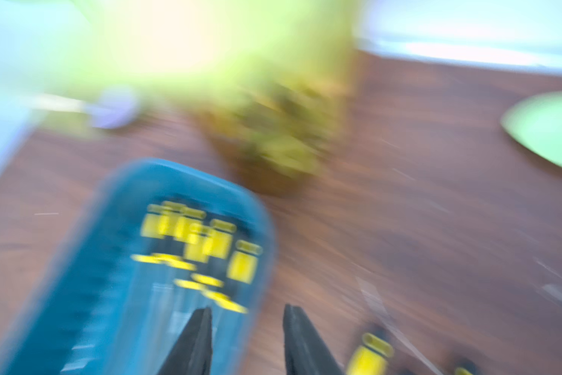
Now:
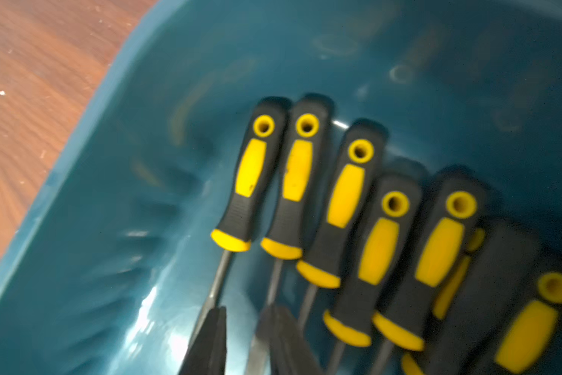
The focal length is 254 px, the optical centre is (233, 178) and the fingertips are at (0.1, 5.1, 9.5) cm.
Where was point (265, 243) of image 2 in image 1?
[156, 255]
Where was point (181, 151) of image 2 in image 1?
[122, 223]
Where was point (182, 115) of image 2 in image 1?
[124, 213]
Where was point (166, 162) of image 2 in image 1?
[118, 232]
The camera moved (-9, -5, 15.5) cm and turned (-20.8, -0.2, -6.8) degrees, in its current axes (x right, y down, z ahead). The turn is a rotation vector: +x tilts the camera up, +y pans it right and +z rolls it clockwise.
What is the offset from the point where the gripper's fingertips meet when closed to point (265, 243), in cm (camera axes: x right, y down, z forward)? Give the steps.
Same point in image 1: (156, 255)
Lens distortion: small
With the camera's turn undone = (156, 255) rotated by (20.8, 0.2, 6.8) degrees = (157, 152)
Shift in x = 157 - 265 = -108 px
Pixels from centre = 157 - 233 = -76 px
Depth = (focal length · move right - pixels from centre · move ahead) / shift = (254 · (-9) - (-76) · 15.5) / (-108) = (-2286 - (-1178)) / (-108) = -1108 / (-108) = 10.3 cm
Right of the camera ≈ 1.3 cm
Down from the camera ≈ 2.4 cm
From the fingertips = (right, down, depth) - fingertips = (1.3, 2.4, 10.3) - (0.1, 5.1, 9.5) = (1.2, -2.7, 0.8) cm
Between the fingers? no
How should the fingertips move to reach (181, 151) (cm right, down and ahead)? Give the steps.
Same point in image 1: (122, 223)
Lens distortion: small
With the camera's turn undone = (122, 223) rotated by (20.8, 0.2, 6.8) degrees = (123, 116)
Shift in x = 123 - 181 = -58 px
Pixels from centre = 123 - 233 = -110 px
Depth = (focal length · move right - pixels from centre · move ahead) / shift = (254 · (-9) - (-110) · 15.5) / (-58) = (-2286 - (-1705)) / (-58) = -581 / (-58) = 10.0 cm
Right of the camera = (x - centre x) · depth / focal length = (181 - 233) · 10.0 / 254 = -2.0 cm
Down from the camera = (y - centre y) · depth / focal length = (151 - 178) · 10.0 / 254 = -1.1 cm
From the fingertips = (right, down, depth) - fingertips = (-2.0, -1.1, 10.0) - (0.1, 5.1, 9.5) = (-2.1, -6.2, 0.5) cm
Between the fingers? no
